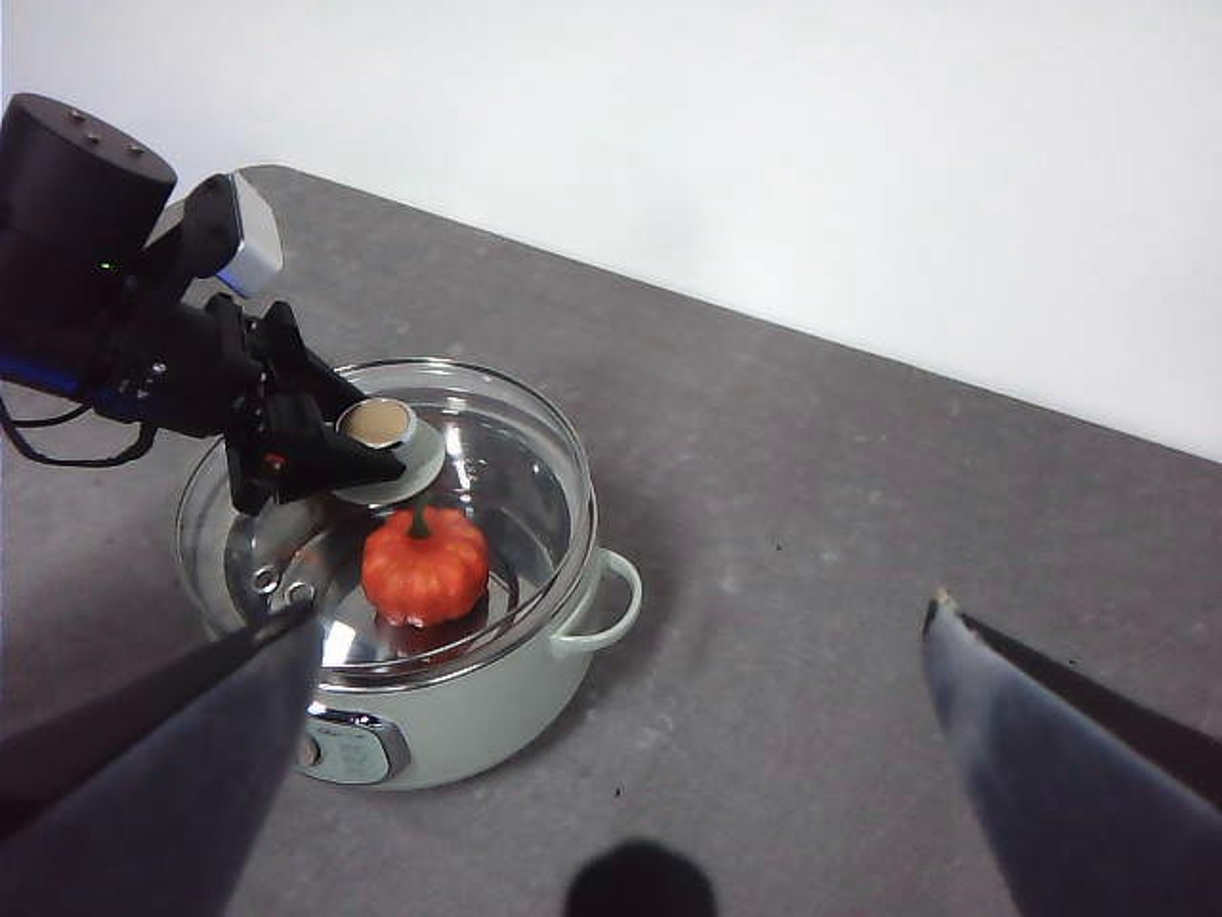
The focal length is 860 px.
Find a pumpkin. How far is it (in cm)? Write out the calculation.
Position in the image: (424, 564)
Edge pixels: (361, 566), (489, 566)
Apparent size = 489 - 361 = 128 px
True size ~ 8.0 cm
Depth = focal length * true size / apparent size = 860 * 8.0 / 128 = 53.8 cm
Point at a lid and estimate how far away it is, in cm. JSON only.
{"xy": [506, 461], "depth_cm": 59.4}
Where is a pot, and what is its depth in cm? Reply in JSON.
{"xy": [478, 717], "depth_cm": 48.1}
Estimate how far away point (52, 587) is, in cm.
63.1
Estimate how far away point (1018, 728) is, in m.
0.105
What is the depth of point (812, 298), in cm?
87.5
